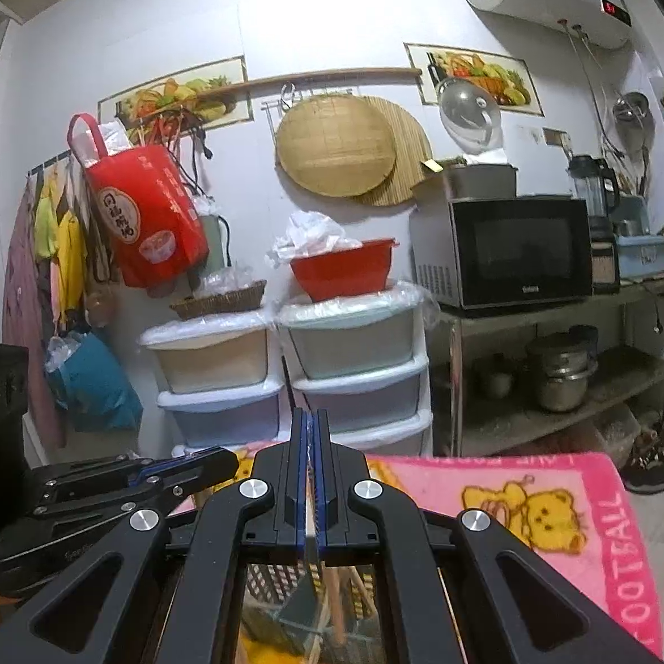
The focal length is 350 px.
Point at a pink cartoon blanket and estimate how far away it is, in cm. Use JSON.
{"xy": [565, 505], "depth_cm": 38.6}
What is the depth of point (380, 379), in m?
0.796
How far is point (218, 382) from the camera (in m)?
0.847
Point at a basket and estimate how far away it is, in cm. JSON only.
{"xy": [243, 300], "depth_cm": 84.3}
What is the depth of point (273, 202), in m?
1.055
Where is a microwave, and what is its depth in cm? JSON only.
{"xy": [482, 256], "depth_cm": 73.1}
